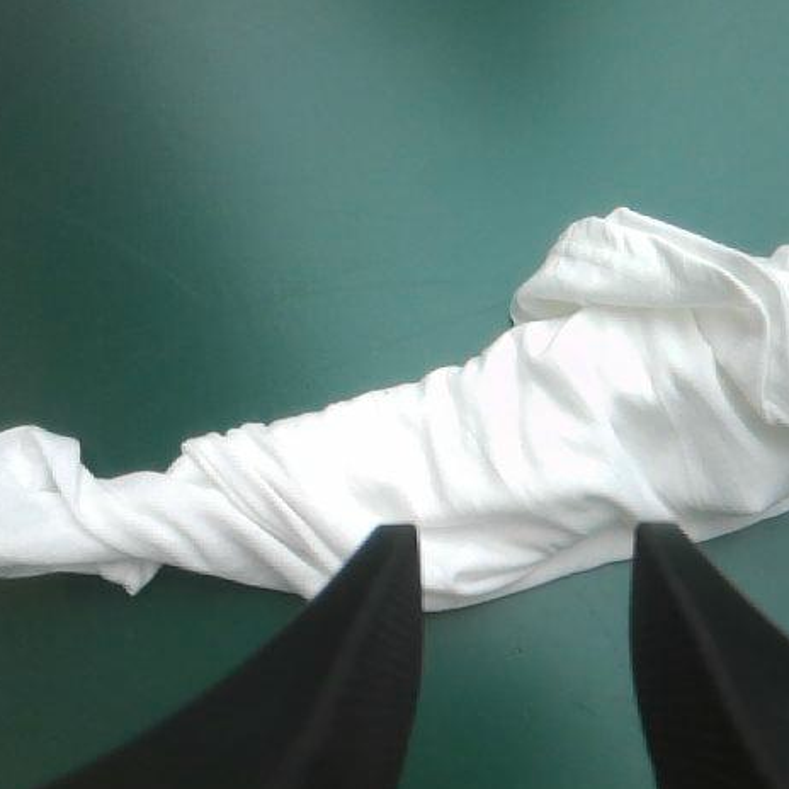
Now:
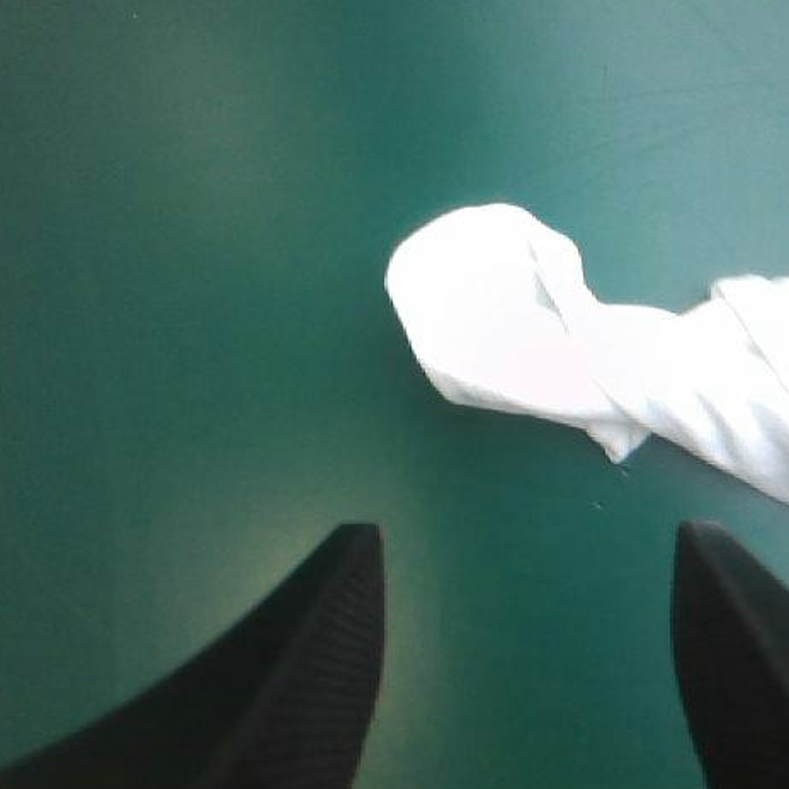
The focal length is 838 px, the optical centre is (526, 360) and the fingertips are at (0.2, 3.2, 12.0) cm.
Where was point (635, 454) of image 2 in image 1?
[149, 585]
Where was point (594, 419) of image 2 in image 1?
[100, 562]
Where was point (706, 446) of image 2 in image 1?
[185, 558]
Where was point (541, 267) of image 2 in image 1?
[50, 463]
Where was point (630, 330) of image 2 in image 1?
[115, 489]
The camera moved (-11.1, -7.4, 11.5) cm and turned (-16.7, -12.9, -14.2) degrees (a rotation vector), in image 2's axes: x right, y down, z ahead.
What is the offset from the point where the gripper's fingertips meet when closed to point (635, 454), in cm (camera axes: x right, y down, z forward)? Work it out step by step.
Match in image 1: (149, 585)
Lens distortion: small
Without the rotation = (149, 585) rotated by (16.7, 12.9, 14.2) degrees = (352, 263)
Disparity in x = 352 - 635 = -283 px
Pixels from centre = 352 - 526 = -174 px
Depth = (focal length * move right - pixels from centre * move ahead) / disparity = (838 * (-11.1) - (-174) * 11.5) / (-283) = (-9301.8 - (-2001)) / (-283) = -7300.8 / (-283) = 25.8 cm
Right of the camera = (x - centre x) * depth / focal length = (635 - 526) * 25.8 / 838 = 3.4 cm
Down from the camera = (y - centre y) * depth / focal length = (454 - 360) * 25.8 / 838 = 2.9 cm
Offset = (right, down, depth) - fingertips = (3.4, 2.9, 25.8) - (0.2, 3.2, 12.0) = (3.2, -0.3, 13.8) cm
Between the fingers? no
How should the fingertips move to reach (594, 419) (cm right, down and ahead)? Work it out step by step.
Match in image 1: (100, 562)
Lens distortion: small
Without the rotation = (100, 562) rotated by (16.7, 12.9, 14.2) degrees = (315, 231)
Disparity in x = 315 - 594 = -279 px
Pixels from centre = 315 - 526 = -211 px
Depth = (focal length * move right - pixels from centre * move ahead) / disparity = (838 * (-11.1) - (-211) * 11.5) / (-279) = (-9301.8 - (-2426.5)) / (-279) = -6875.3 / (-279) = 24.6 cm
Right of the camera = (x - centre x) * depth / focal length = (594 - 526) * 24.6 / 838 = 2.0 cm
Down from the camera = (y - centre y) * depth / focal length = (419 - 360) * 24.6 / 838 = 1.7 cm
Offset = (right, down, depth) - fingertips = (2.0, 1.7, 24.6) - (0.2, 3.2, 12.0) = (1.8, -1.5, 12.6) cm
Between the fingers? no
